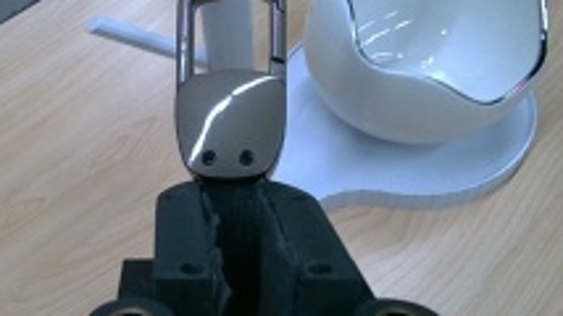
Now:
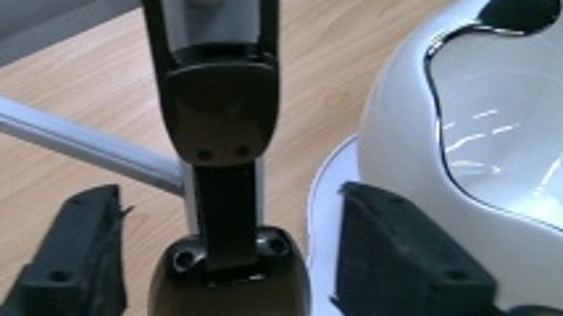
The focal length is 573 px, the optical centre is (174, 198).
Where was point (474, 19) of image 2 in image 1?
out of view
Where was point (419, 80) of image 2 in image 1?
out of view
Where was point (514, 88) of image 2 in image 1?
out of view
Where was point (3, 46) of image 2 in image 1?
out of view
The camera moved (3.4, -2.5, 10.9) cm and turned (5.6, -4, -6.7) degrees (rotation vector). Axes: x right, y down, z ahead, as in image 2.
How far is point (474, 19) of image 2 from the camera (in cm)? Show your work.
Same point in image 1: out of view, so can't triangulate
Depth ≈ 20.6 cm
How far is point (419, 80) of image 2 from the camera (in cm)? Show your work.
Same point in image 1: out of view, so can't triangulate
Depth ≈ 20.0 cm
